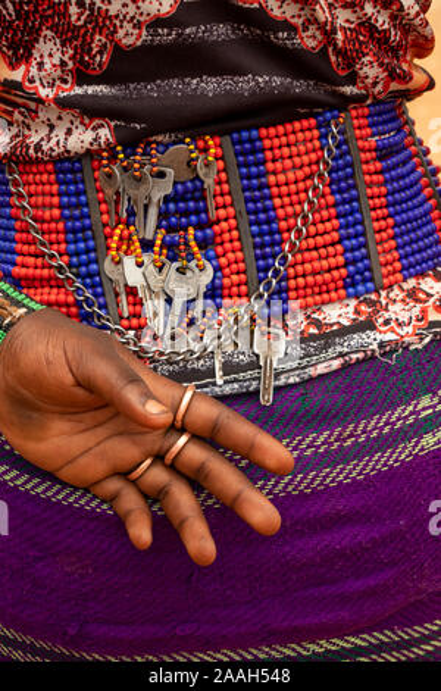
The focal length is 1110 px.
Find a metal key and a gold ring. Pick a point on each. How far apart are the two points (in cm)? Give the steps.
Metal key: at (268, 357), depth ≈ 64.1 cm
Gold ring: at (184, 406), depth ≈ 59.5 cm
Difference across the image ≈ 5.3 cm
Depth difference = 64.1 - 59.5 = 4.6 cm
Total distance = √(difference across the image² + depth difference²) = √(5.3² + 4.6²) = 7.0 cm
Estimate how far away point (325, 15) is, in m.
0.624
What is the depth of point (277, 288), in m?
0.658
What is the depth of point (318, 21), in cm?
62.9
